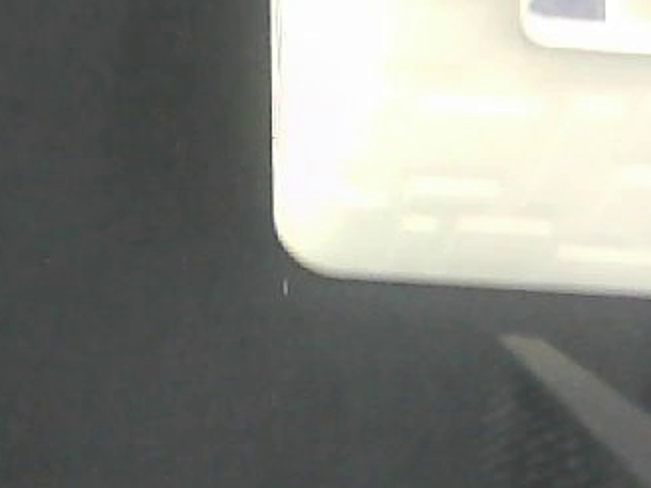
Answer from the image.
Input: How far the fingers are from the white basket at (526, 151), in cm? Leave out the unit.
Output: 30.1
